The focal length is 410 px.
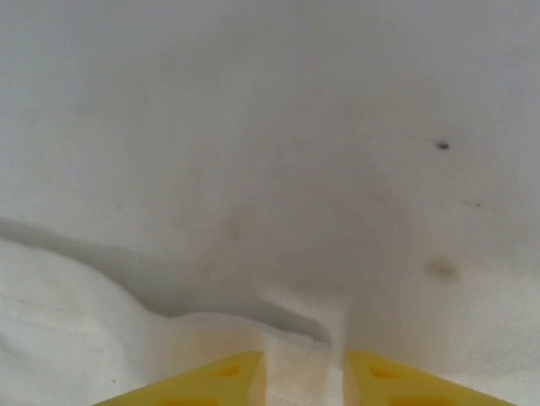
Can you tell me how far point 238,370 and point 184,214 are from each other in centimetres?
3.7

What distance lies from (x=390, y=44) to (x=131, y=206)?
0.067 m

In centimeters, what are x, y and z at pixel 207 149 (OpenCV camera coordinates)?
(-1.4, -1.2, 9.2)

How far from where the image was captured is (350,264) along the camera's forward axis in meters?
0.094

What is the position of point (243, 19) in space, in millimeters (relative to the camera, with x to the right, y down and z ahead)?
(-5, -36, 84)

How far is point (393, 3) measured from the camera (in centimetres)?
7.8

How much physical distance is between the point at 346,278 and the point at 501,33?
59mm

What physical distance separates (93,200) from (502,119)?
9.2cm

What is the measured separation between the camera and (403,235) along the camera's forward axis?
8.9 centimetres

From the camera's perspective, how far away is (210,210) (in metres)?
0.096

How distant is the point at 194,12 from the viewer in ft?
0.279

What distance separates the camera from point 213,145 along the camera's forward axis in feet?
0.301

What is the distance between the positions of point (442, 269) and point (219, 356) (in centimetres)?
6.0

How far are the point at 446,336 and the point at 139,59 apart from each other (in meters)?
0.093

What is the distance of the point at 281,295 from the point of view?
0.099 m

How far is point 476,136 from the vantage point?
0.081m

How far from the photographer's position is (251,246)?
0.318 ft

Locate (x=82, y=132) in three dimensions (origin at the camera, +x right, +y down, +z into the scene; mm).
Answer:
(-42, -16, 97)
